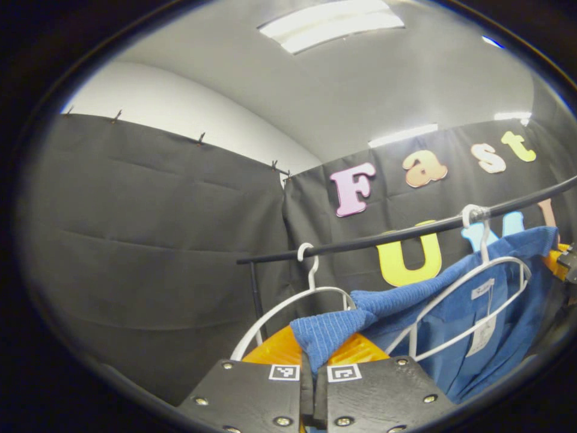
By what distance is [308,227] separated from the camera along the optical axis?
118.8cm

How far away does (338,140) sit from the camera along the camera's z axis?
106.75 inches

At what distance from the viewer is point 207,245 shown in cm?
87.2

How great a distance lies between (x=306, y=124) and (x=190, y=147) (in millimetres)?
1915

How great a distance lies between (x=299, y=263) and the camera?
1.076 metres

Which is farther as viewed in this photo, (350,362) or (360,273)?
(360,273)

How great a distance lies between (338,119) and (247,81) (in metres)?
1.357

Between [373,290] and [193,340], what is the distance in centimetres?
87.5

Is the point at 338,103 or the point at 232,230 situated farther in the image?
the point at 338,103

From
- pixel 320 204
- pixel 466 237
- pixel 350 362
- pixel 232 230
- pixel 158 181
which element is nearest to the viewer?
pixel 350 362

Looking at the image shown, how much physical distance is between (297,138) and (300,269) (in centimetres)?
237.4

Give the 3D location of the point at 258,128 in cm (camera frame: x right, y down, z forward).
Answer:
(-36.9, -115.2, 199.8)

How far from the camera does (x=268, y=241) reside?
114.3cm

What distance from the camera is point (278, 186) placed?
1.456 meters

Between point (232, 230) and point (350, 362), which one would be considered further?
point (232, 230)

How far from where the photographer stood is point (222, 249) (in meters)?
0.922

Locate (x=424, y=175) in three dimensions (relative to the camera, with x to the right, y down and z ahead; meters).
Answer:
(0.718, -0.258, 0.821)

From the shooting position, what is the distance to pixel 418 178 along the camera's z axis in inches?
33.09

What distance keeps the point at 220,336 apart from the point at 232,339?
68 millimetres

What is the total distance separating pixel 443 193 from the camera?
0.717 metres

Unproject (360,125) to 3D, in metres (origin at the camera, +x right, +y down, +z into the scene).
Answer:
(0.995, -1.505, 2.340)

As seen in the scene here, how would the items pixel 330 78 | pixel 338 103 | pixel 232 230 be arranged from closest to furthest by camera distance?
pixel 232 230 → pixel 330 78 → pixel 338 103

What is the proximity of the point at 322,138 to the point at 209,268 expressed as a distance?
2.637 meters
